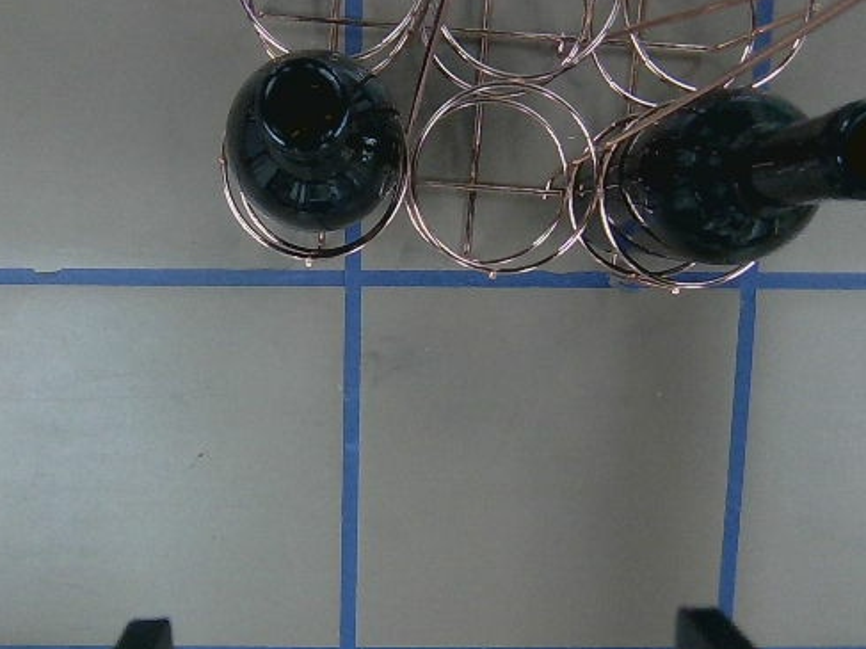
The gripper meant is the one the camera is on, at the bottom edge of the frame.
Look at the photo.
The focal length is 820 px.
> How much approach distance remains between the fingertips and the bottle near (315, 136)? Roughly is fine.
8cm
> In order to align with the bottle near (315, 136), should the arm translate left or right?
left
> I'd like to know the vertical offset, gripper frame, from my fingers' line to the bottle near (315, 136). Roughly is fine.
up 11cm
